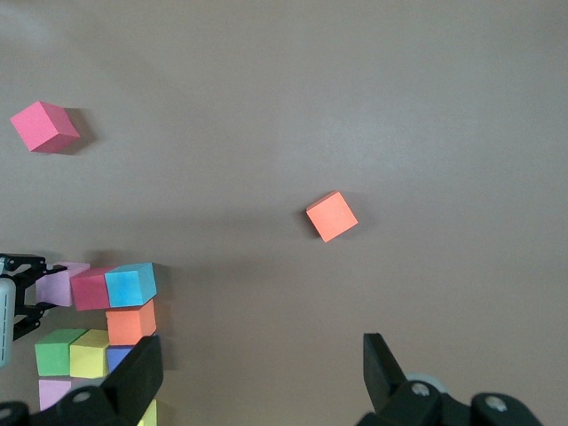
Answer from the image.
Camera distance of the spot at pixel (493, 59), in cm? Roughly 56.6 centimetres.
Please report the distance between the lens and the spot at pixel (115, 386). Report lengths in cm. 11.3 centimetres from the camera.
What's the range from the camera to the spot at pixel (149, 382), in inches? Close to 5.3 inches.
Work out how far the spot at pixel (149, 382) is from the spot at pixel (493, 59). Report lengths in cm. I get 67.2 centimetres.
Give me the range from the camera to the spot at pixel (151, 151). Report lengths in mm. Around 612 millimetres.
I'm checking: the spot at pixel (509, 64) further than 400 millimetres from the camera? Yes.
